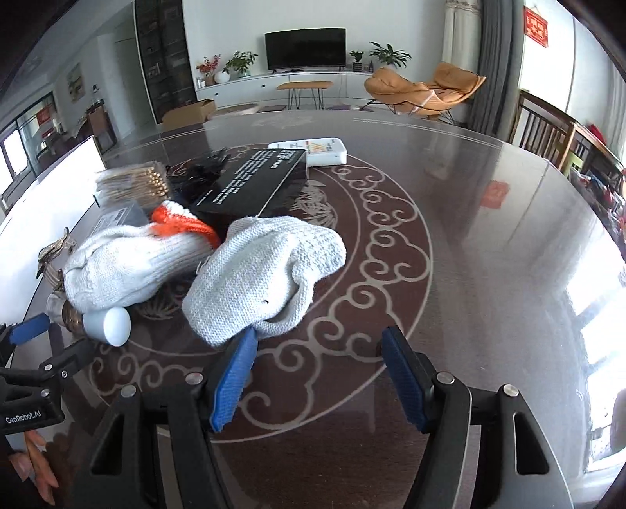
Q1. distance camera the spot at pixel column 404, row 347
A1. approximately 9.2 centimeters

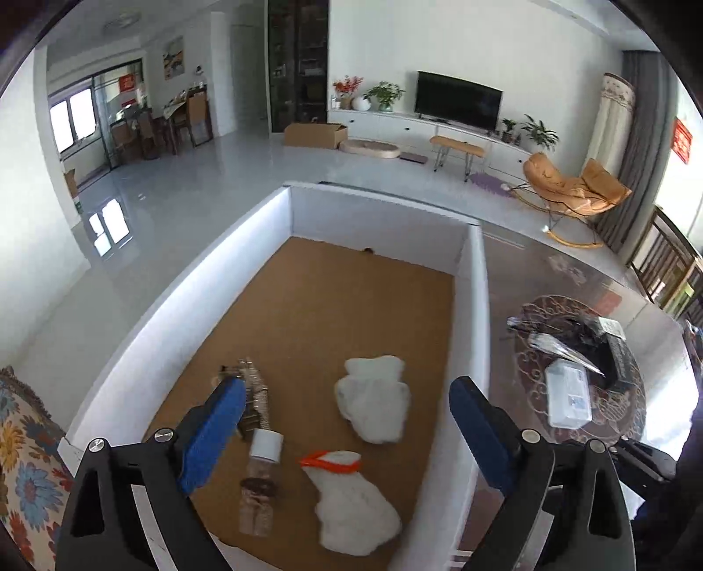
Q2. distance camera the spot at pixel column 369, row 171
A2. approximately 205.5 centimeters

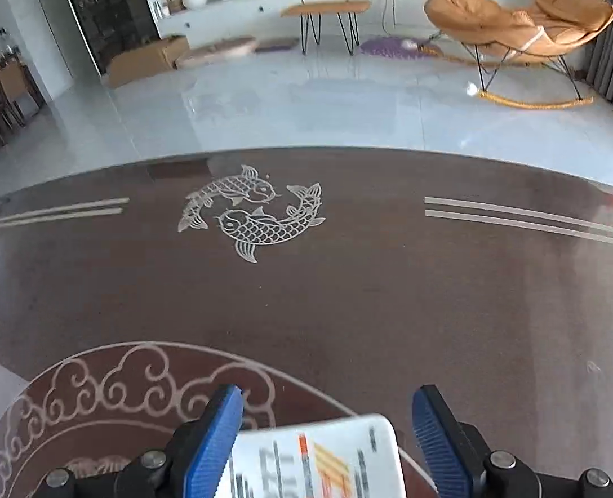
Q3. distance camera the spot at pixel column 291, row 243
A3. approximately 22.1 centimeters

